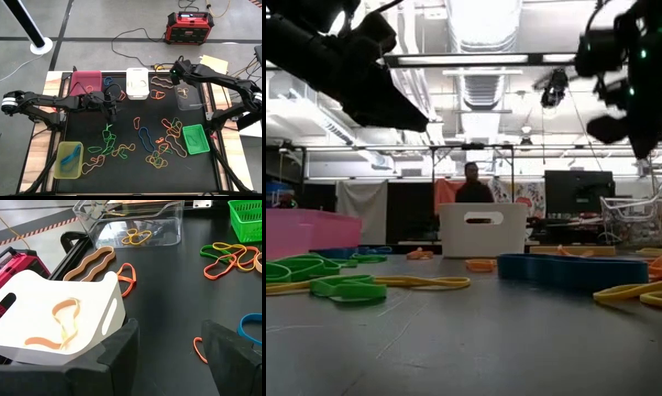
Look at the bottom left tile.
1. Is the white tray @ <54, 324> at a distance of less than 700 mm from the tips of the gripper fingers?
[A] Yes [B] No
A
